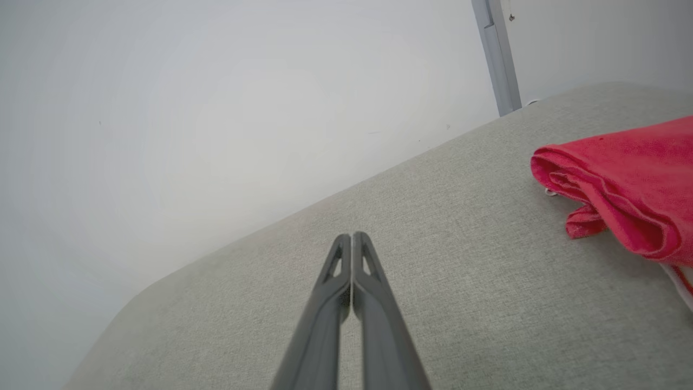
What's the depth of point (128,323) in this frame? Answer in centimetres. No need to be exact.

50 cm

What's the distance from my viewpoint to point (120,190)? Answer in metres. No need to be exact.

0.66 m

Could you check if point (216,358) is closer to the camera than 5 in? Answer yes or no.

no

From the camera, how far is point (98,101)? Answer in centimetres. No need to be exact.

55 cm

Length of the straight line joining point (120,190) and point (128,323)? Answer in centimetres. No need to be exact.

33 cm

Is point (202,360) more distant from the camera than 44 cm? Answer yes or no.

no

